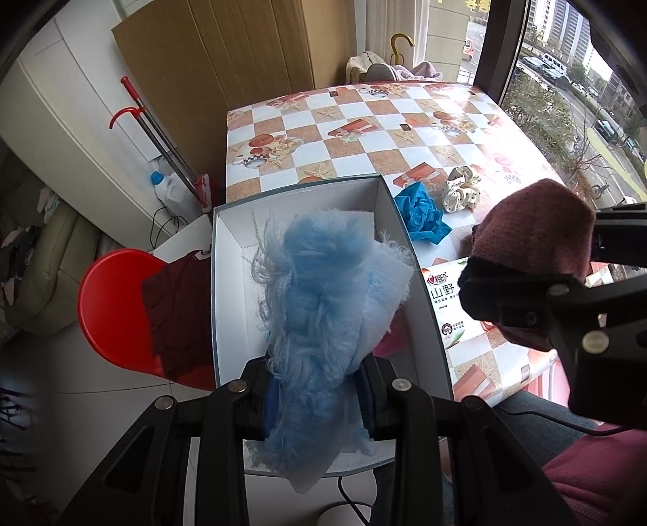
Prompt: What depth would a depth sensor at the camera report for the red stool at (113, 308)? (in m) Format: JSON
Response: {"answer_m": 0.46}

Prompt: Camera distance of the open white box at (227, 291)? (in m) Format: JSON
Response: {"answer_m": 0.27}

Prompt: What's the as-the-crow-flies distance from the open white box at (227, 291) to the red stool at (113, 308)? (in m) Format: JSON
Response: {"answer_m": 0.45}

